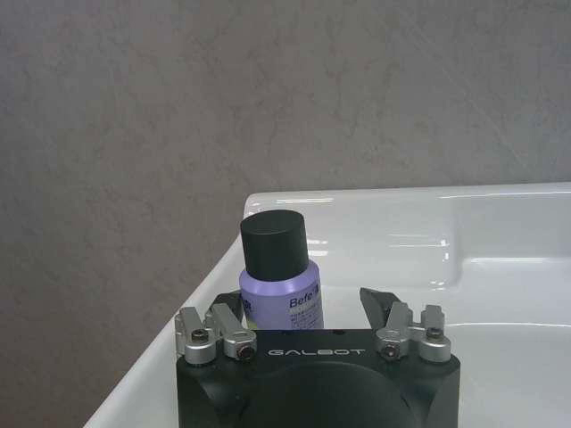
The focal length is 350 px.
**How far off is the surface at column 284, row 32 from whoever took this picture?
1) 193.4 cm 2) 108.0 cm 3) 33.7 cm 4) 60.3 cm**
3

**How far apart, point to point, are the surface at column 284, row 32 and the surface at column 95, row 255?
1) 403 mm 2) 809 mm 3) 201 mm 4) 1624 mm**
1

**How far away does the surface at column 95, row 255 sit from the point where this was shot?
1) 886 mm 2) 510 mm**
2

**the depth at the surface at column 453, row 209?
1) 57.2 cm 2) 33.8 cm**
2

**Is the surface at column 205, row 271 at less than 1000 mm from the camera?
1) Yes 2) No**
1

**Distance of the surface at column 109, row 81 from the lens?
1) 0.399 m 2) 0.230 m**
1

